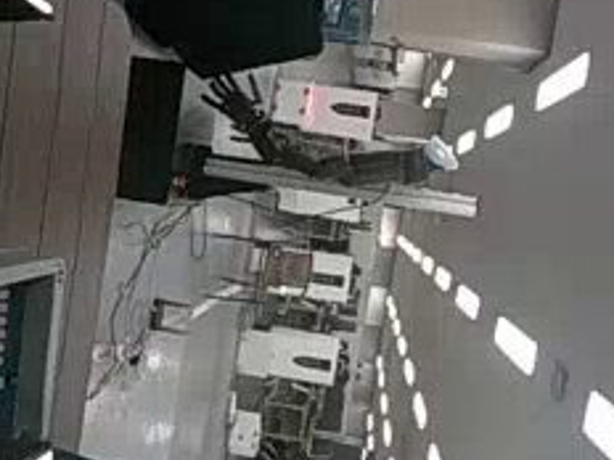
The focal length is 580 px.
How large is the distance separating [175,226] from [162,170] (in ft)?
3.932

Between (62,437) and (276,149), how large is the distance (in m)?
1.579

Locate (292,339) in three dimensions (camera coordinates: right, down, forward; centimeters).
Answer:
(-14.6, 114.4, 595.6)

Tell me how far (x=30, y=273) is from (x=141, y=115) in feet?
6.685

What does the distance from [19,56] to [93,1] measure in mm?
172

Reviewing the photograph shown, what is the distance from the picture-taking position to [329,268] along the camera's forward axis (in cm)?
605.9

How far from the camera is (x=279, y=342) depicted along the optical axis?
5956 mm

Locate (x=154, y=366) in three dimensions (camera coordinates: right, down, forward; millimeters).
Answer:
(-906, 818, 3450)

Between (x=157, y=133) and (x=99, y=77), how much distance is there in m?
1.548

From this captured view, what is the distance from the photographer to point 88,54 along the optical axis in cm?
72.5

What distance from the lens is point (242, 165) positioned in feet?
8.014

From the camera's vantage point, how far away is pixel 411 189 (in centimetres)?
242.8

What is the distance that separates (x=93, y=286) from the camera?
821mm

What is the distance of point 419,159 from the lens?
2275 millimetres

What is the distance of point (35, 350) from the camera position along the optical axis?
383 mm

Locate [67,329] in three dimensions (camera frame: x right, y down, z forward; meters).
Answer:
(-0.309, 0.129, 0.752)

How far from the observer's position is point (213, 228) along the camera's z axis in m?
4.166
